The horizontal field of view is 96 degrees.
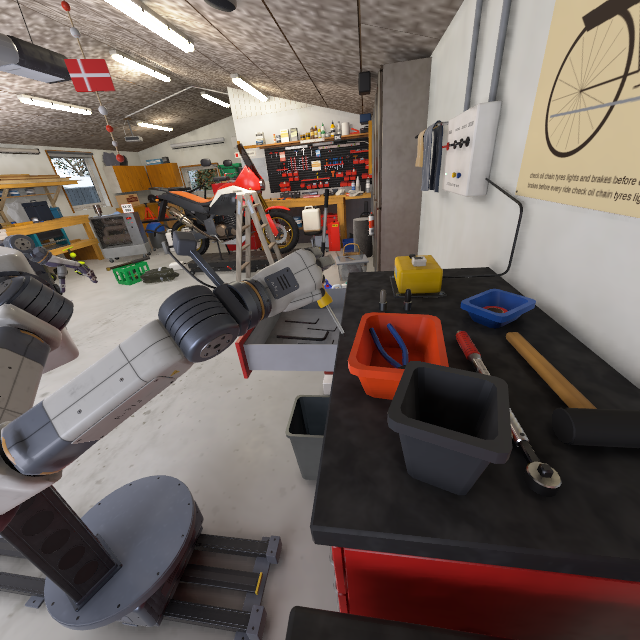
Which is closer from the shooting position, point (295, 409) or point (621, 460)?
point (621, 460)

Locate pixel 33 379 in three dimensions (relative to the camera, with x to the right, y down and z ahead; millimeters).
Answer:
(-432, 90, 431)

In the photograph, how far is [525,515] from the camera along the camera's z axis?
0.34 m

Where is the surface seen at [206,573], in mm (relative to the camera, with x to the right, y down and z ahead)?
(-431, 962, 1084)

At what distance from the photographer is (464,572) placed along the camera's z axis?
34.5cm

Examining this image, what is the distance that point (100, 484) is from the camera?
1.48 meters

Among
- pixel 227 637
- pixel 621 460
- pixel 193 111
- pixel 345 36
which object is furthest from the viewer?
pixel 193 111

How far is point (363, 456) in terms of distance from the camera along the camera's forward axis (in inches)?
16.74

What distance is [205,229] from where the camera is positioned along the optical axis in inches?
182.80

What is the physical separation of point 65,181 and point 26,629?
8.31 meters

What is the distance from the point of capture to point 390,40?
1.91 meters

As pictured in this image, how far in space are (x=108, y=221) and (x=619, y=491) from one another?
7.50 m

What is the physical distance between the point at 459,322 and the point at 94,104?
24.695ft

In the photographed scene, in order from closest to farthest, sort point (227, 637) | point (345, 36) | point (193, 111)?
point (227, 637), point (345, 36), point (193, 111)

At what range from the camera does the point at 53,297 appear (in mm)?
532

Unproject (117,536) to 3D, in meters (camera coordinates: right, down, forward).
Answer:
(-0.717, 0.766, 1.011)

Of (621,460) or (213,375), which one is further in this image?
(213,375)

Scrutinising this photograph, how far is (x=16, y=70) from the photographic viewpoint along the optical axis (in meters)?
1.68

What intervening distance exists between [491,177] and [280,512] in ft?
5.37

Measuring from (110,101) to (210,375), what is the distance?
247.01 inches

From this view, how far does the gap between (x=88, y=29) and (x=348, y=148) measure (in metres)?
3.70

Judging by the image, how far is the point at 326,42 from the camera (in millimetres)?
2168

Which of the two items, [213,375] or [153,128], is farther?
[153,128]
